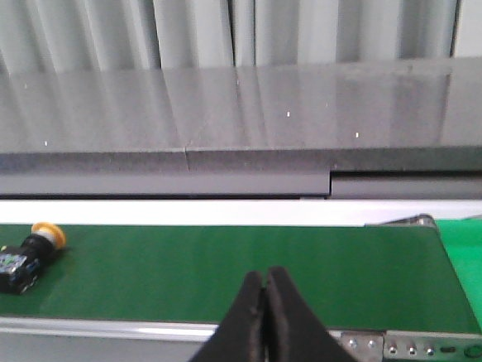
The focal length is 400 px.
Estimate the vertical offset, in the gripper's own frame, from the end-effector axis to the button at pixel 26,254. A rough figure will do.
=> 14 centimetres down
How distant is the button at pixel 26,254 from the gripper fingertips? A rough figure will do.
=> 39 centimetres
